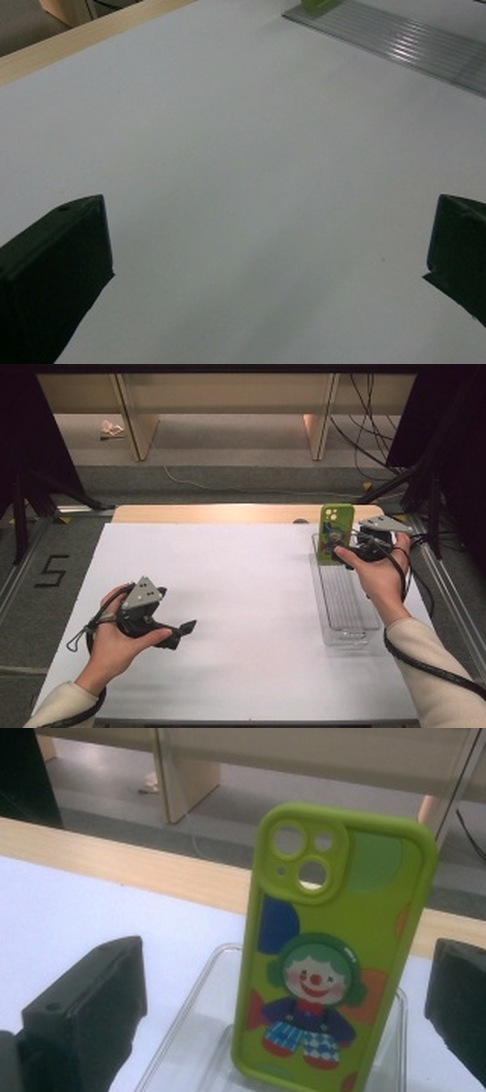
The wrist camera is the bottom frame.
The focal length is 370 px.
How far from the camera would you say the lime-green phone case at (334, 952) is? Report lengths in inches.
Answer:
Its depth is about 6.8in.
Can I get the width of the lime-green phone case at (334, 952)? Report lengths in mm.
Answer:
Looks like 76mm.
